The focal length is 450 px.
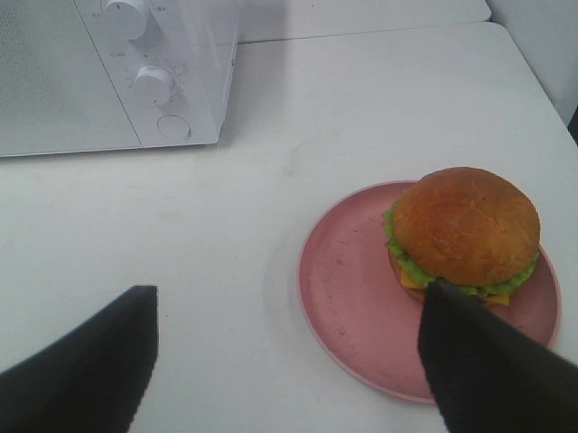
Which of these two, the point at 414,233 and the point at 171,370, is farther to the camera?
the point at 171,370

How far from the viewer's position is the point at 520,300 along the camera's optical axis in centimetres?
37.5

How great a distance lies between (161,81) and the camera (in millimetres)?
447

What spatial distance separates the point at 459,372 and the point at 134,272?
0.396m

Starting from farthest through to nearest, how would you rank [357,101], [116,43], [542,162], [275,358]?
[357,101], [542,162], [116,43], [275,358]

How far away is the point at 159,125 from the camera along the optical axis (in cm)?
51.1

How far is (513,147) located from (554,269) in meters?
0.157

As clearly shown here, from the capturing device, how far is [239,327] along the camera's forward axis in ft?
1.298

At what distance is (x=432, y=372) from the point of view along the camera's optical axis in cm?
11.3

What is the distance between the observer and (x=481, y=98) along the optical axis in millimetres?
560

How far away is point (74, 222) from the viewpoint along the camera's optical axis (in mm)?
497

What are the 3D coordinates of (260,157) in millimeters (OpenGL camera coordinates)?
(-34, 49, -531)

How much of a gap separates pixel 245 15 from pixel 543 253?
0.586 meters

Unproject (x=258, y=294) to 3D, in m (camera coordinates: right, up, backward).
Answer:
(-0.028, -0.088, -0.415)

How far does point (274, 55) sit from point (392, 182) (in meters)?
0.324

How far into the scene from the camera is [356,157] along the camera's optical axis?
0.515 metres

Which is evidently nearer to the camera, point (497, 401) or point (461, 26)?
point (497, 401)

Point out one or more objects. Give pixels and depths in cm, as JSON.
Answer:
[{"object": "burger", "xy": [466, 222], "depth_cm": 32.3}]
